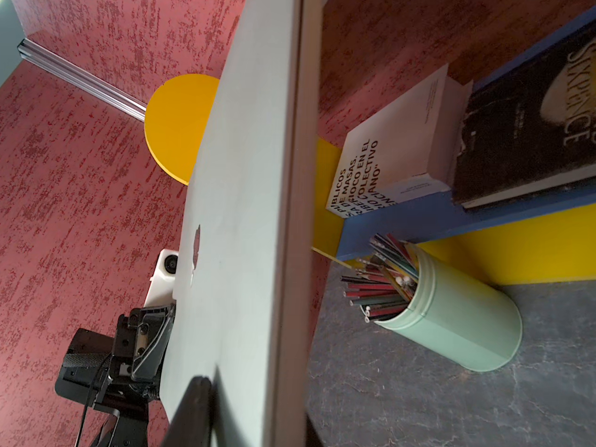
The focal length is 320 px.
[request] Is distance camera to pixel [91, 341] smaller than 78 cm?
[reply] yes
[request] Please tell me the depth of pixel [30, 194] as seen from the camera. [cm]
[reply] In this image, the depth of pixel [30, 194] is roughly 62.3 cm.
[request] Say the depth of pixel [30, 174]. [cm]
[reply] In this image, the depth of pixel [30, 174] is roughly 63.0 cm.
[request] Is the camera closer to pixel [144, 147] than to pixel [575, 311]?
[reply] no
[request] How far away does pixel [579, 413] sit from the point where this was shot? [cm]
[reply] The camera is separated from pixel [579, 413] by 37.6 cm.
